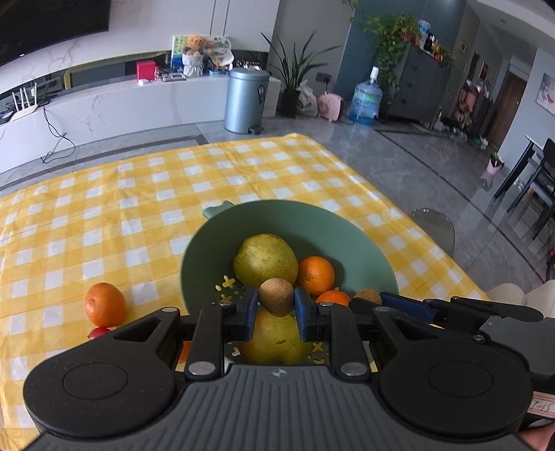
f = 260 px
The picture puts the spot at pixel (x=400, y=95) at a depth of 2.26 metres.
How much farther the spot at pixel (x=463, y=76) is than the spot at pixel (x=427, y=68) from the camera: 0.86 metres.
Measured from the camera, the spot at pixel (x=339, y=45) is 1.89 metres away.
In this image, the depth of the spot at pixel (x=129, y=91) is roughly 1.19 metres.
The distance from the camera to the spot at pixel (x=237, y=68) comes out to 1.38 metres.
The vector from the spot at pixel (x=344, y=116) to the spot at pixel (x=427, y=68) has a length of 1.29 metres.
